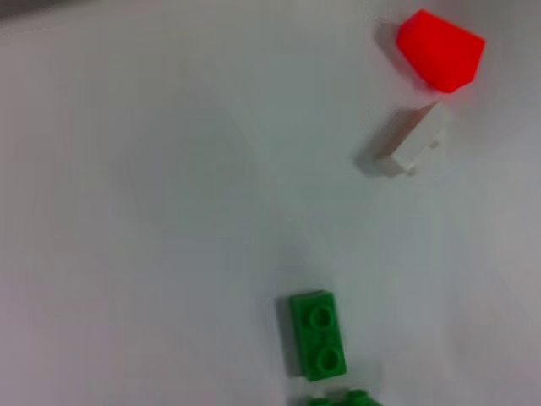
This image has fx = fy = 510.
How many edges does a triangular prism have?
Nine edges
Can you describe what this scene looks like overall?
A few small toy-like pieces are spread out on a plain, pale surface. A red piece and a white one lie near the top right, and green pieces are near the bottom, one of them cut off by the edge. Most of the left side is empty.
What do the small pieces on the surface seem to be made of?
They look like they are made of plastic.
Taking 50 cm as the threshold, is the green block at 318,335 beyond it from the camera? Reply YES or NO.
NO
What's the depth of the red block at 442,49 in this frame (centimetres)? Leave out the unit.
20.9
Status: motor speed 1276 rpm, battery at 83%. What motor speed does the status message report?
1276 rpm
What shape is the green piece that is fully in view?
It is a rectangular brick with two round studs on it.
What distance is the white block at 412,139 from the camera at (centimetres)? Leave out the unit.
20.4
